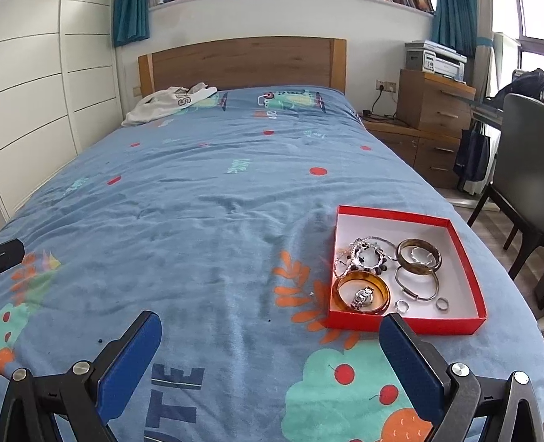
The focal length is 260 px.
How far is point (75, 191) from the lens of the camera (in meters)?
0.588

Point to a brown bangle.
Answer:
(418, 255)

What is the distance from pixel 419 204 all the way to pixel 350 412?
1.429 ft

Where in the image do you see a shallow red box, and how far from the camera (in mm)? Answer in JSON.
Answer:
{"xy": [441, 248], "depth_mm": 354}

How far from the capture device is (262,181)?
0.567m

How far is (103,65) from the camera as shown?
4.663 feet

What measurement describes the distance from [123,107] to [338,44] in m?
1.797

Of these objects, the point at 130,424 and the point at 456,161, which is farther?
the point at 456,161

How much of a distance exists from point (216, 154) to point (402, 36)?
1844 millimetres

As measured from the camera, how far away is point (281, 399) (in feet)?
0.653

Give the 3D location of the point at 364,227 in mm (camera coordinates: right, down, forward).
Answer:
(154, 9, 409)

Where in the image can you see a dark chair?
[531,172]

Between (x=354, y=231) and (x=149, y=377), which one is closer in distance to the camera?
(x=149, y=377)

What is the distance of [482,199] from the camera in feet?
2.940

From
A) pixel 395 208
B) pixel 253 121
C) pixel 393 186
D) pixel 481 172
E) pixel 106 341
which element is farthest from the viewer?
pixel 481 172

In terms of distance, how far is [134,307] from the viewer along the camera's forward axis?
0.949 feet

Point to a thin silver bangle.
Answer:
(417,285)

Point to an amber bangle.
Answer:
(360, 285)

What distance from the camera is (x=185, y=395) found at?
0.204 m

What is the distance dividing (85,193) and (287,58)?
5.247 ft

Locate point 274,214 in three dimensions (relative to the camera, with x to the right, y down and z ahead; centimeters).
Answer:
(0.5, -1.1, 45.6)

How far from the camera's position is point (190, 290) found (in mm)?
312
